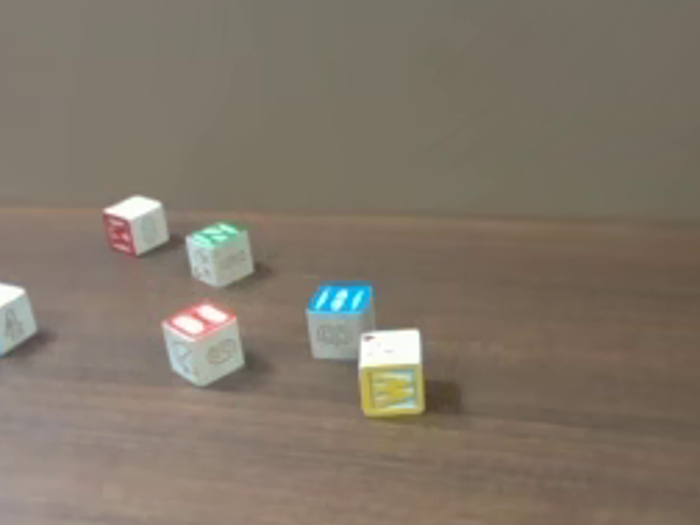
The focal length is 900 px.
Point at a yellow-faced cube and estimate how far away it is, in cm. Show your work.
Location: (393, 381)
Edges: (388, 330), (393, 416)
Apparent size = sqrt((393 - 388)^2 + (416 - 330)^2) = 86 px
Real size ≈ 4.1 cm
Distance = focal length * real size / apparent size = 900 * 4.1 / 86 = 42.9 cm
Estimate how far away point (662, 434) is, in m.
0.403
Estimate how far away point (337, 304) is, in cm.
47.7
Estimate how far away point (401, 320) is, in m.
0.512
